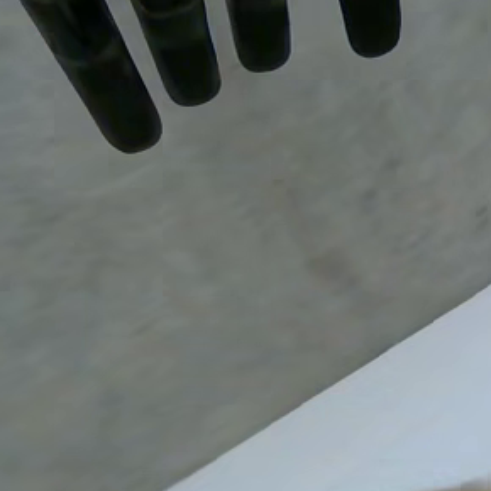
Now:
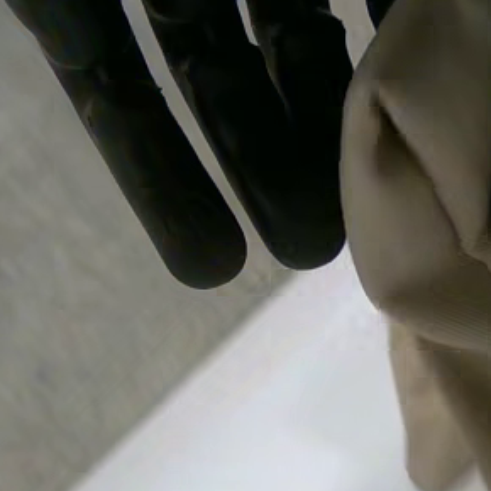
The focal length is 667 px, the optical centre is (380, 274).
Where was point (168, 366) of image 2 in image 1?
[234, 419]
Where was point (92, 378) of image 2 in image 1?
[157, 415]
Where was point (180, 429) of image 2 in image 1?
out of view
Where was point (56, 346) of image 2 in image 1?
[131, 374]
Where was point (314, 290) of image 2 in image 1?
[406, 379]
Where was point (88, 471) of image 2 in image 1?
out of view
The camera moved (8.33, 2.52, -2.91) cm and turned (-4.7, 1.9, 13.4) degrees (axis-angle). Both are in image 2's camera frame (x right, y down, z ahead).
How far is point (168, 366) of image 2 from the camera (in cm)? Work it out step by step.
Match in image 1: (234, 419)
Lens distortion: small
Without the rotation = (234, 419) rotated by (4.7, -1.9, -13.4) degrees = (244, 396)
Disparity in x = 244 - 168 = 76 px
Pixels from centre = 244 - 380 = -136 px
Depth = (focal length * move right - pixels from centre * move ahead) / disparity = (667 * 8.33 - (-136) * (-2.91)) / 76 = (5556.11 - 395.76) / 76 = 5160.35 / 76 = 67.9 cm
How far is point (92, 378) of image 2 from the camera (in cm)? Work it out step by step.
Match in image 1: (157, 415)
Lens distortion: small
Without the rotation = (157, 415) rotated by (4.7, -1.9, -13.4) degrees = (169, 410)
Disparity in x = 169 - 92 = 77 px
Pixels from centre = 169 - 380 = -211 px
Depth = (focal length * move right - pixels from centre * move ahead) / disparity = (667 * 8.33 - (-211) * (-2.91)) / 77 = (5556.11 - 614.01) / 77 = 4942.1 / 77 = 64.2 cm
